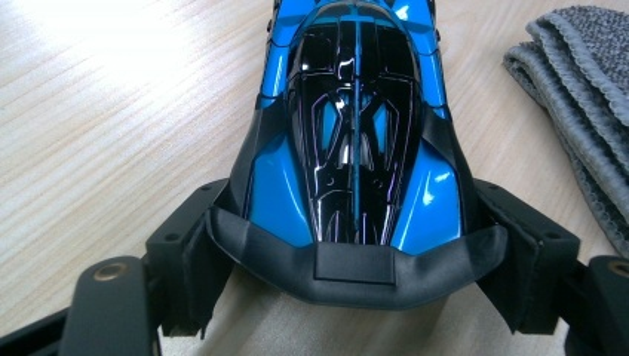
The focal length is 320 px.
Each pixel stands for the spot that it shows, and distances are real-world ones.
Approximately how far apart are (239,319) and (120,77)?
0.392 feet

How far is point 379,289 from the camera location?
0.062m

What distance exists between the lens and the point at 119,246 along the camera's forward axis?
0.344 ft

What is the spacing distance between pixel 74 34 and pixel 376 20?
153mm

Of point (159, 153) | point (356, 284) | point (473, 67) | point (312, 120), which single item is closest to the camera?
point (356, 284)

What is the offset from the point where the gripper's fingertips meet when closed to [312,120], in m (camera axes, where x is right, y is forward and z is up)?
(-0.010, -0.031, 0.022)

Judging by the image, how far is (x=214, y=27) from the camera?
163 millimetres

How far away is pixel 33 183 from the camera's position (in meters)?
0.117

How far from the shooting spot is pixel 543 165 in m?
0.123

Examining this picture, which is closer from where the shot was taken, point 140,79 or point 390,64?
point 390,64

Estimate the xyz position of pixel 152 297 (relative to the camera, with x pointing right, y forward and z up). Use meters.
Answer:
(-0.030, 0.059, -0.022)

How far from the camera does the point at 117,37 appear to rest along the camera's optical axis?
15.8 cm

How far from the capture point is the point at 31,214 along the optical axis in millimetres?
110

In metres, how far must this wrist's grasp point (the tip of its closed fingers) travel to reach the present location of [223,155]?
0.049

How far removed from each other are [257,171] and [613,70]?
0.417 feet

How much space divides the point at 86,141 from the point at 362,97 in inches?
4.37

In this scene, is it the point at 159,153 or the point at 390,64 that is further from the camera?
the point at 159,153

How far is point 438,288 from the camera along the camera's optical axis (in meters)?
0.063

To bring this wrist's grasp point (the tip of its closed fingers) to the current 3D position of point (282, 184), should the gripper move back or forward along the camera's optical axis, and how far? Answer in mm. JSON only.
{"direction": "back", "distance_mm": 36}

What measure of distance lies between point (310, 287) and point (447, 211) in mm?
36

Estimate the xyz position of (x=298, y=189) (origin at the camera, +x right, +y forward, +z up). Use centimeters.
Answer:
(-0.4, 7.7, -0.3)

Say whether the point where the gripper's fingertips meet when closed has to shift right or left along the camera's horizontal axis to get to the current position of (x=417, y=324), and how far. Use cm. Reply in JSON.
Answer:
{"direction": "right", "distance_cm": 2.1}

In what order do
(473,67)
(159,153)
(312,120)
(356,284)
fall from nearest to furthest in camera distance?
(356,284), (312,120), (159,153), (473,67)

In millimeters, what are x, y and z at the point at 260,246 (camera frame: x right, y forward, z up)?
(-11, 67, -14)

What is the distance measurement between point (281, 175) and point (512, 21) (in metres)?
0.165

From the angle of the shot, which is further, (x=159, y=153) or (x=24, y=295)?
(x=159, y=153)

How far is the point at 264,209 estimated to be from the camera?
7.5cm
